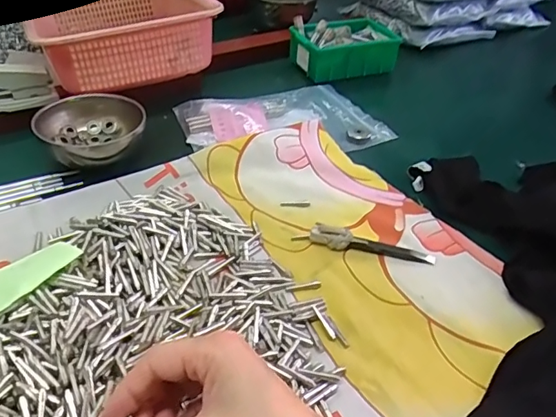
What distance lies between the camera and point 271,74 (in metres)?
0.740

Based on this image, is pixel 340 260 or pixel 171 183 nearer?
pixel 340 260

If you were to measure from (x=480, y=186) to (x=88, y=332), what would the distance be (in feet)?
1.220

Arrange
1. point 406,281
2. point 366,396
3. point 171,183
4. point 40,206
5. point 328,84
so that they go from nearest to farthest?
point 366,396
point 406,281
point 40,206
point 171,183
point 328,84

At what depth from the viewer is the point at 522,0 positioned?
2.927 feet

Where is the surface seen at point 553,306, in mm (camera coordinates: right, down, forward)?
(205, 73, 374)

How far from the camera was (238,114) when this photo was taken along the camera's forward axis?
23.68 inches

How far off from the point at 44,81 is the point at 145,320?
34.5 cm

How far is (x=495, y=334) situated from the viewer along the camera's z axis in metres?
0.367

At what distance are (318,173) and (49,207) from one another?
0.263 meters

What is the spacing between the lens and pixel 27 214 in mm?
449

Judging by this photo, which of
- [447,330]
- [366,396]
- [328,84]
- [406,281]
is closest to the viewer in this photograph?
[366,396]

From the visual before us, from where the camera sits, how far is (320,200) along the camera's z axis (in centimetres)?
50.0

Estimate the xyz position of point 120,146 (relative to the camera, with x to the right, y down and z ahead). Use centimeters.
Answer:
(-15.6, -6.1, 49.7)

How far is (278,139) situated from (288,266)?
0.177m

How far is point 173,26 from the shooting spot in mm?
537

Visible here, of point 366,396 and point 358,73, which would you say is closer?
point 366,396

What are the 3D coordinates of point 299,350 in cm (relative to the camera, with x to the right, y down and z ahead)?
(1.5, 10.0, 35.3)

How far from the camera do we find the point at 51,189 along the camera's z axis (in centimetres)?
48.4

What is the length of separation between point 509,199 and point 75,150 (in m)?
0.411

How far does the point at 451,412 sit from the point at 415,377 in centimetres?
3.1

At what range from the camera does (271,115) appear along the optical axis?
612mm

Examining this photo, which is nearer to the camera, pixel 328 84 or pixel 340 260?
pixel 340 260
